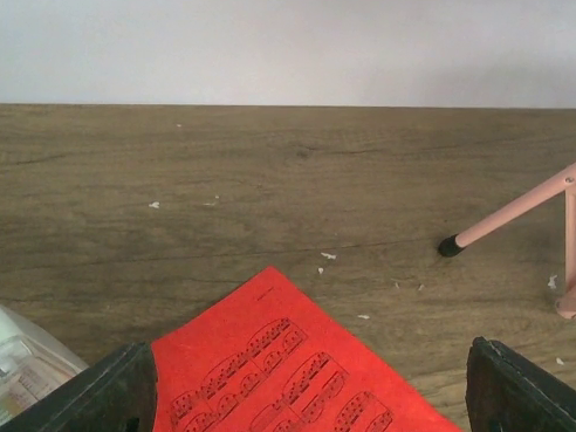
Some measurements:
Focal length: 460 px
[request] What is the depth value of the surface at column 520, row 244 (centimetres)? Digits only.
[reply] 49.0
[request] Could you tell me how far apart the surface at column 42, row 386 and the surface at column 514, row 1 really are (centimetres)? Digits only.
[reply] 59.4
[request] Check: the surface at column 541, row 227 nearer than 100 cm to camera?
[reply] yes
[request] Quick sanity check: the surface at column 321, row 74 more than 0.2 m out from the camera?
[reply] yes
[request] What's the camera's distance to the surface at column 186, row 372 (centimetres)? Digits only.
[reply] 36.1
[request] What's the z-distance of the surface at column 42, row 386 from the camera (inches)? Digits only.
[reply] 7.6
